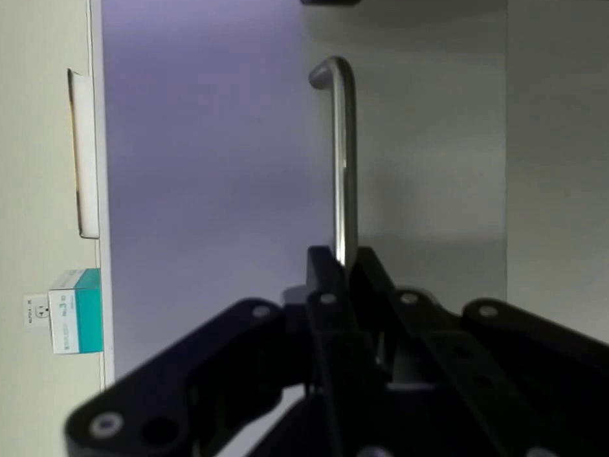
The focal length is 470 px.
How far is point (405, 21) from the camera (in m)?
0.18
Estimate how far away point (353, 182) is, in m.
0.17
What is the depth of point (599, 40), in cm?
54.2
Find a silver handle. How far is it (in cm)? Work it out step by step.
Pixel: (331, 76)
Edge pixels: (328, 57), (357, 249)
Size in the image = √((357 − 328)² + (249 − 57)²) = 194 px
True size ≈ 6.7 cm
Distance = focal length × true size ÷ size in the image = 470 × 6.7 ÷ 194 = 16.2 cm
